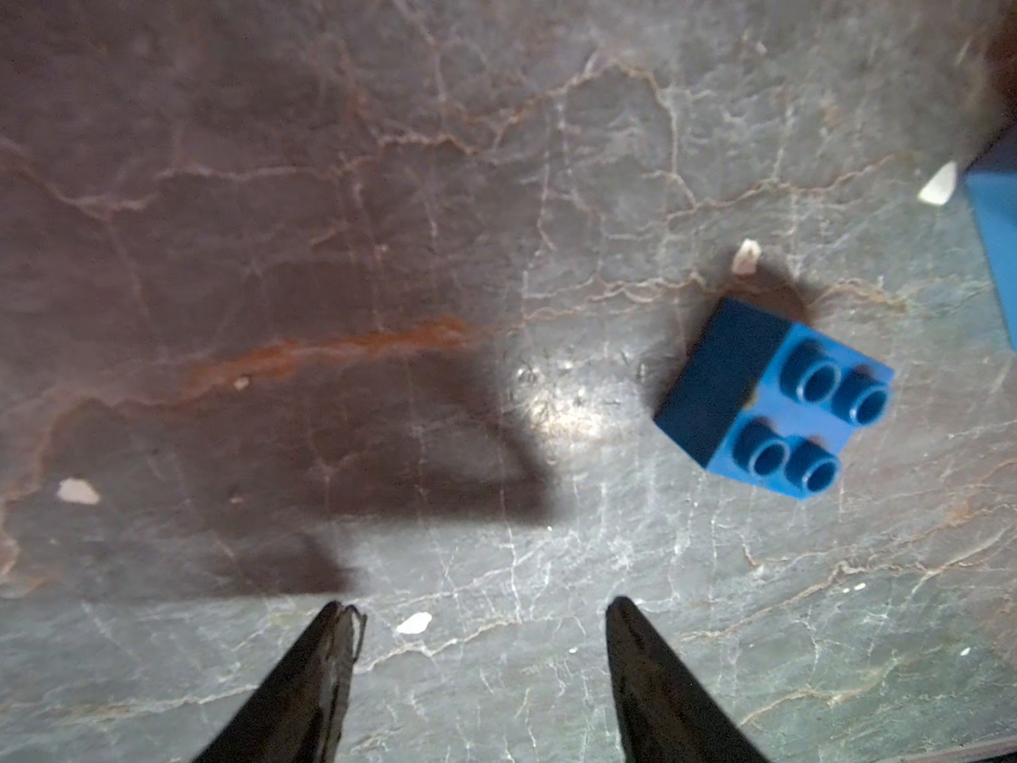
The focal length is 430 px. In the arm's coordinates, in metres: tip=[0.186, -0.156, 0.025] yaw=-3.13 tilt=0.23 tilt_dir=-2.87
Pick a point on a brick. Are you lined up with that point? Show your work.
Brick: pixel (774, 396)
Where the gripper would land: (465, 564)
Error right in the image ≈ 0.059 m
Error up in the image ≈ 0.047 m
Image right, in the arm's axes = (cos(yaw), sin(yaw)) = (cos(-3.13), sin(-3.13)) = (-1.000, -0.012)
Image up, in the arm's axes = (-sin(yaw), cos(yaw)) = (0.012, -1.000)
Move = error right * image right + error up * image up = 0.059 * (-1.000, -0.012) + 0.047 * (0.012, -1.000) = (-0.058, -0.048) m
New position = tip + move = (0.186, -0.156) + (-0.058, -0.048) = (0.128, -0.204) m
Length of the move = sqrt((-0.058)^2 + (-0.048)^2) = 0.075 m
Lined up (within 0.02 m)? 0.075 >= 0.02, so no
